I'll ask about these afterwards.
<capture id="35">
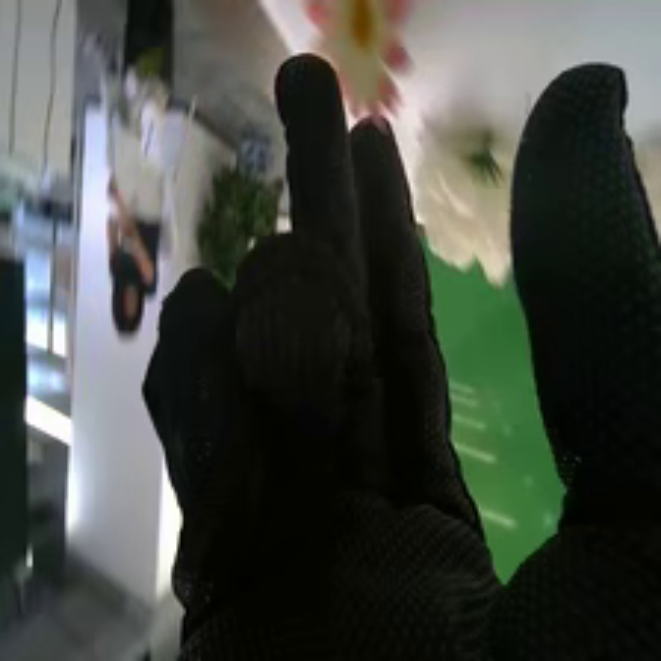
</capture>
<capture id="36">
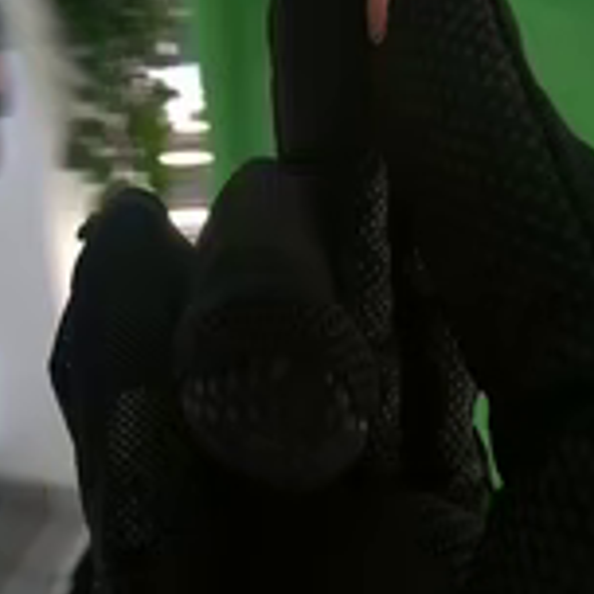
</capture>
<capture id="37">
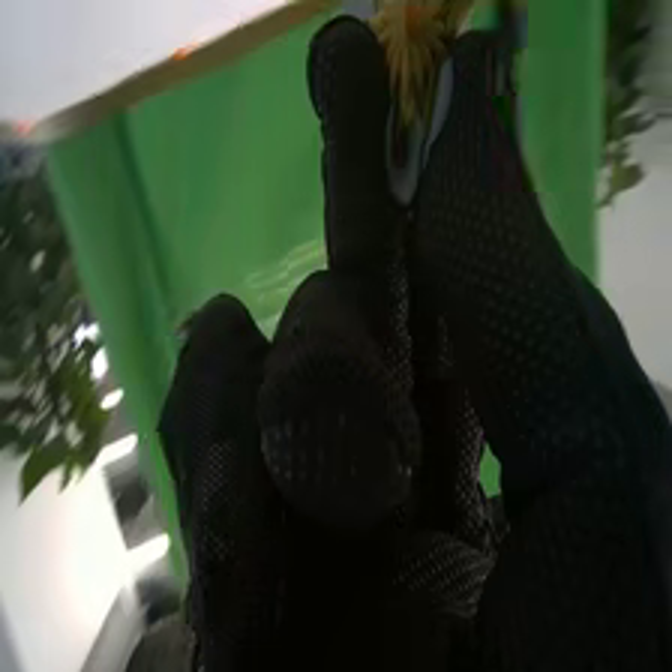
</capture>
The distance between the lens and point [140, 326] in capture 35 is 2.61 m.
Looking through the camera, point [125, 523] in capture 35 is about 2.97 m away.
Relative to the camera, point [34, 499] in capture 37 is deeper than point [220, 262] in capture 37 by 1.25 m.
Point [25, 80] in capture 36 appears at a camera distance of 2.62 m.
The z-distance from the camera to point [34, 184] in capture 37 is 2.43 m.
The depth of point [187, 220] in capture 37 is 1.31 m.
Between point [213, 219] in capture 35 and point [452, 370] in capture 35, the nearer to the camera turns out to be point [452, 370] in capture 35.
